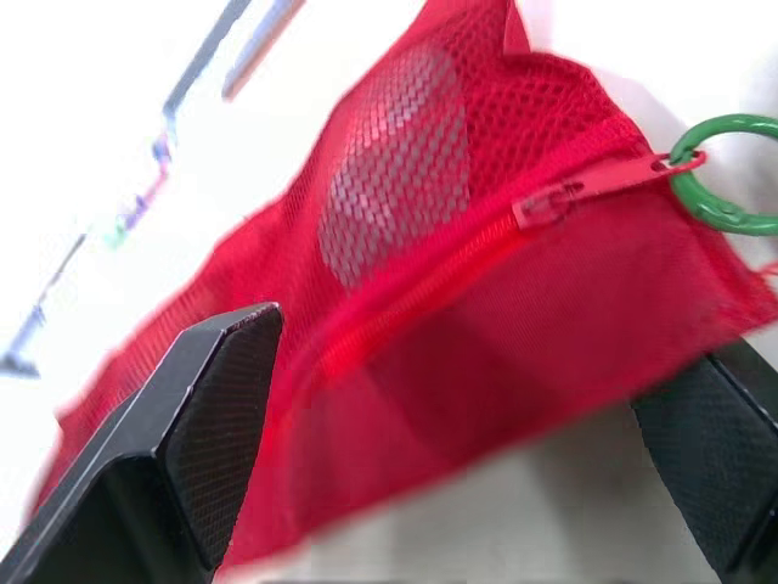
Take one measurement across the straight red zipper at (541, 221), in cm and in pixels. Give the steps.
Actual size ~ 7.7 cm
Edge pixels: (331, 344), (656, 154)
Apparent size = sqrt((656 - 331)**2 + (344 - 154)**2) = 376 px
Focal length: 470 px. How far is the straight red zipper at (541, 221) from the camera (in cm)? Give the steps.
Distance = focal length * actual size / apparent size = 470 * 7.7 / 376 = 9.6 cm
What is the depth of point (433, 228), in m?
0.110
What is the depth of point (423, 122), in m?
0.124
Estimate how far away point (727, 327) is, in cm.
7.1
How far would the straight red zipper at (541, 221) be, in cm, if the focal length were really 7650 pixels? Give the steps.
Distance = focal length * actual size / apparent size = 7650 * 7.7 / 376 = 156.7 cm
